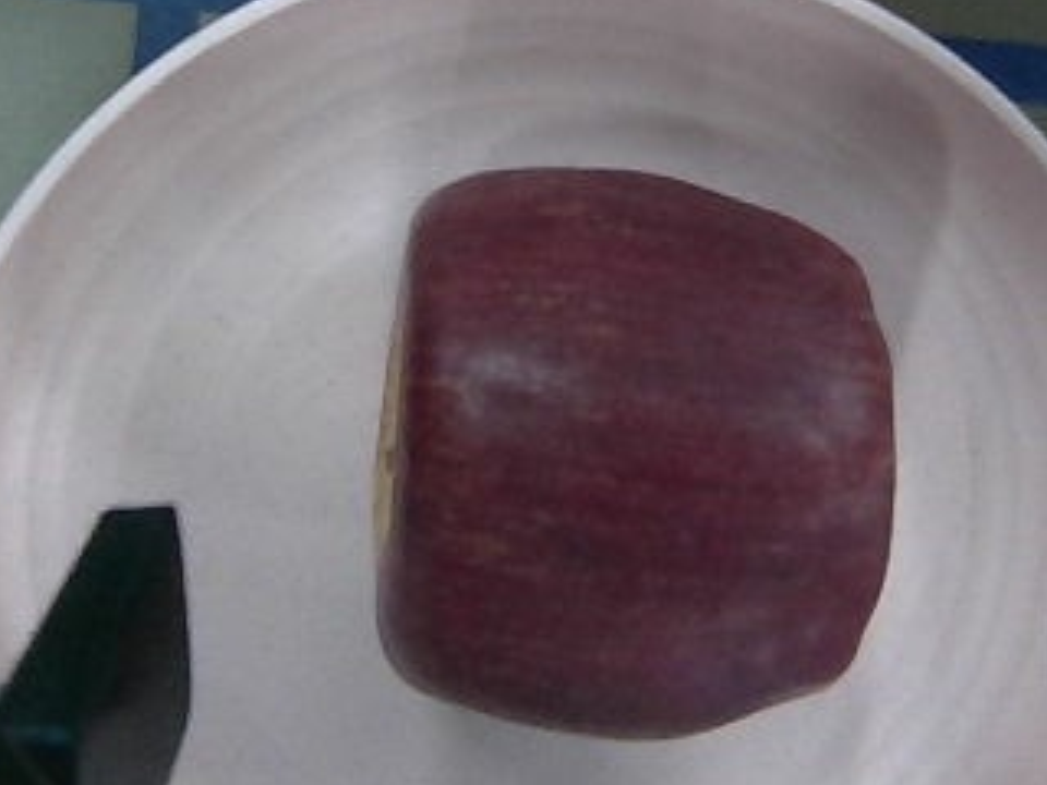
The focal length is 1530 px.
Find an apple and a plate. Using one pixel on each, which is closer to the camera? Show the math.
Apple: pixel (633, 459), depth ≈ 17.4 cm
Plate: pixel (168, 335), depth ≈ 24.3 cm
Comparison: 17.4 < 24.3
Closer to the camera: apple
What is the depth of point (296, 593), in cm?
25.4
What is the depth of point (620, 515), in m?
0.174
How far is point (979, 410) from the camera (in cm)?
24.8
